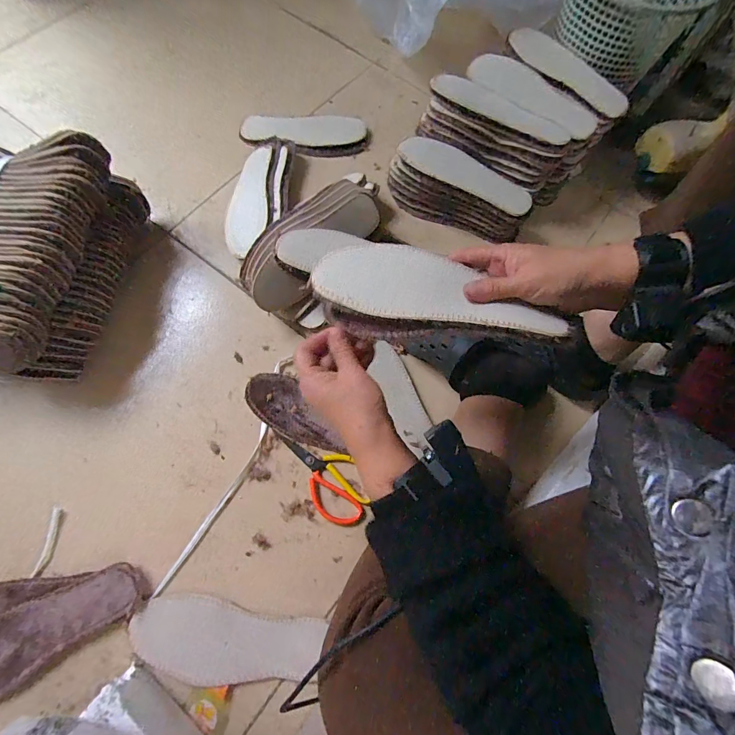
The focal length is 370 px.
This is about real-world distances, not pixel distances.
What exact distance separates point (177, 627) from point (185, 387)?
1.069 ft

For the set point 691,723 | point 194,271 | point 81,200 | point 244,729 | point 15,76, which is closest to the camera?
point 691,723

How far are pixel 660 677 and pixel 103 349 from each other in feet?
2.23

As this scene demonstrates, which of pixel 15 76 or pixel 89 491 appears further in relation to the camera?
pixel 15 76

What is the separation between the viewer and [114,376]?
1.884ft

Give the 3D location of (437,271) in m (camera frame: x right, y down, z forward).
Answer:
(0.068, -0.093, 0.361)

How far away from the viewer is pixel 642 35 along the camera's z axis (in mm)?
749

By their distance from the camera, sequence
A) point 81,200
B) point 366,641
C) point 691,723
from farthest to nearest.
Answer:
1. point 81,200
2. point 366,641
3. point 691,723

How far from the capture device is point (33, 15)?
0.82 m

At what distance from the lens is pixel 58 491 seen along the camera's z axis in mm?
533

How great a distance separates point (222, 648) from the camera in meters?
0.47

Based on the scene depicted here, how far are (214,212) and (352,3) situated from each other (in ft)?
2.00

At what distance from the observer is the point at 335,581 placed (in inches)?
20.18

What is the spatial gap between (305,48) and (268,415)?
0.85 m

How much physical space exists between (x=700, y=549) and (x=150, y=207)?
0.81 m

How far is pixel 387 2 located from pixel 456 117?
15.84 inches

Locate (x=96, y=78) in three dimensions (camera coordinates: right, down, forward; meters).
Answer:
(-0.561, -0.600, 0.771)

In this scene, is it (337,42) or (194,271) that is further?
(337,42)

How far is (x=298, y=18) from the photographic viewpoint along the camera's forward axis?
850 mm

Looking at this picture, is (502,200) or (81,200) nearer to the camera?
(81,200)

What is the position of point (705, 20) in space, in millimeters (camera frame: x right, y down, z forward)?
(646, -664, 711)

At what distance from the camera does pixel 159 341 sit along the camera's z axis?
60.9 cm

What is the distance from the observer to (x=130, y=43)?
790mm
